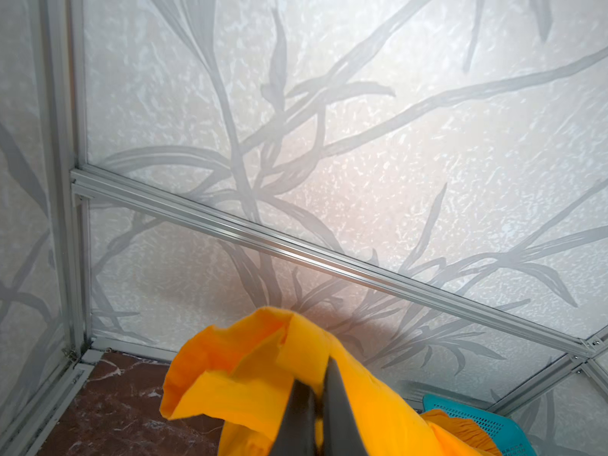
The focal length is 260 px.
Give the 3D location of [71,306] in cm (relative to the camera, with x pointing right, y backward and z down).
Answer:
(-44.6, -53.1, 14.2)

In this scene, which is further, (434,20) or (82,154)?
(82,154)

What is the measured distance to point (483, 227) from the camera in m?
0.474

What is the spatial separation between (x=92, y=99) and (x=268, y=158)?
0.244 meters

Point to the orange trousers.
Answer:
[243,394]

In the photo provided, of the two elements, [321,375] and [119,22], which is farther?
[119,22]

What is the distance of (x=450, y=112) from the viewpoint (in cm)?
36.9

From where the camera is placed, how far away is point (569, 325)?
61.5cm

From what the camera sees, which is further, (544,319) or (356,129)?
(544,319)

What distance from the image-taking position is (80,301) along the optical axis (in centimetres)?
53.1

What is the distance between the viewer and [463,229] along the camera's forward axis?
47.6cm

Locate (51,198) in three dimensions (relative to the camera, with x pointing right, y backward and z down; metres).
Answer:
(-0.373, -0.411, -0.041)

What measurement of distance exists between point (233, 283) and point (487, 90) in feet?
1.784

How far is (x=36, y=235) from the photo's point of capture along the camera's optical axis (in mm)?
417

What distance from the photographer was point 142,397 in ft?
1.814

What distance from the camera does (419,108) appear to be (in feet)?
1.209

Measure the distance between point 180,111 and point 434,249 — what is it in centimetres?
49.9

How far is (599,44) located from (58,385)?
3.471 feet
